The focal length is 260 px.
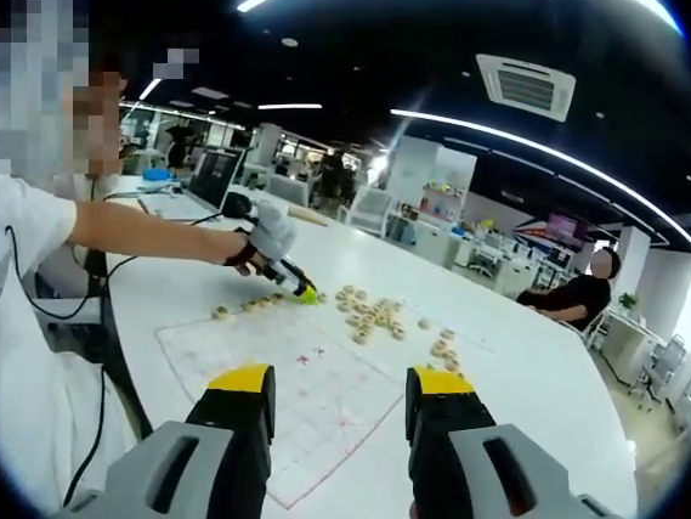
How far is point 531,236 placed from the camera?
4465 mm

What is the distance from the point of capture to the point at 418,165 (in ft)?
15.29

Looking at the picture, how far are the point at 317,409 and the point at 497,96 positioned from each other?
306.5 cm

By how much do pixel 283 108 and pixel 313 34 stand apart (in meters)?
3.15

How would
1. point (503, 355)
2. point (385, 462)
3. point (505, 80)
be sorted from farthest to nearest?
point (505, 80), point (503, 355), point (385, 462)

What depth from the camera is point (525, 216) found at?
14.728 ft

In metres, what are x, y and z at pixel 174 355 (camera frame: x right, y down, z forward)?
(-0.217, 0.125, 0.258)

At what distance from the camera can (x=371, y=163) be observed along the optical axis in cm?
486.8

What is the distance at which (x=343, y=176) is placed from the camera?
4.40 m

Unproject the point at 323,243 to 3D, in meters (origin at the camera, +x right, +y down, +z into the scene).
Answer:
(-0.082, -0.059, 0.962)

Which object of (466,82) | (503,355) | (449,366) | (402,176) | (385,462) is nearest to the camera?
(385,462)

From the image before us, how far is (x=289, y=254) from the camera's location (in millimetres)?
743

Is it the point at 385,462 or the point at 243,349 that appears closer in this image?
the point at 385,462

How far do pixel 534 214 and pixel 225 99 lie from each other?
24.476ft

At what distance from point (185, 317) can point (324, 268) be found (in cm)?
44.2

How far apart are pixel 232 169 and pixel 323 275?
49.8cm

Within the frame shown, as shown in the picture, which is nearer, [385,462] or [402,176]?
[385,462]

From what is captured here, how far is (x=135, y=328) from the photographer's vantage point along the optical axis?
26.1 cm

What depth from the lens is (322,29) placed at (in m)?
1.94

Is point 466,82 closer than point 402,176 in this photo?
Yes

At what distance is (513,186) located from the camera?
4.50m

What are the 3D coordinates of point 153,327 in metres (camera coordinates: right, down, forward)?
(-0.272, 0.101, 0.281)

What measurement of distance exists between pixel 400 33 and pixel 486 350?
8.743 feet
